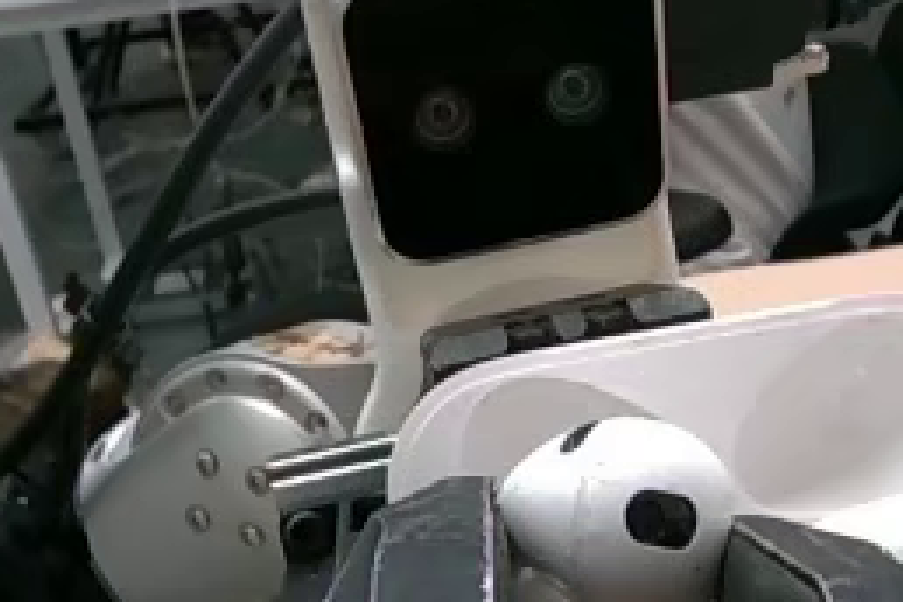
width of the earbud at (621,505) in scene: 1.7 centimeters
the earbud at (621,505) observed depth: 9.8 centimeters
